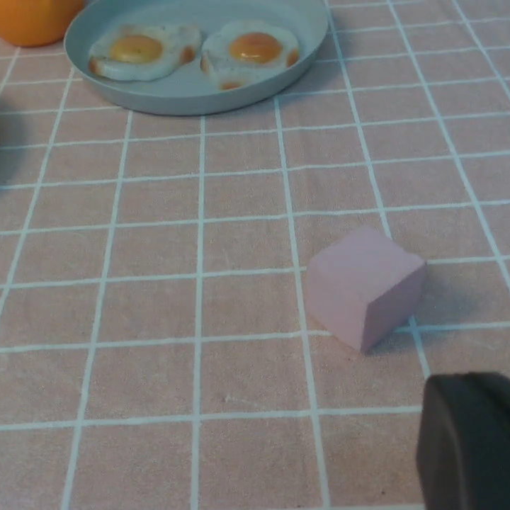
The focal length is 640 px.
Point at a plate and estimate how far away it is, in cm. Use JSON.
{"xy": [183, 94], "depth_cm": 43.3}
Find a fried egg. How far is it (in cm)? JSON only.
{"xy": [139, 54], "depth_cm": 46.1}
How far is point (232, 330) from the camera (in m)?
0.292
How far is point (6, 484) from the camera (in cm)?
24.8
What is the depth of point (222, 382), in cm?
27.3
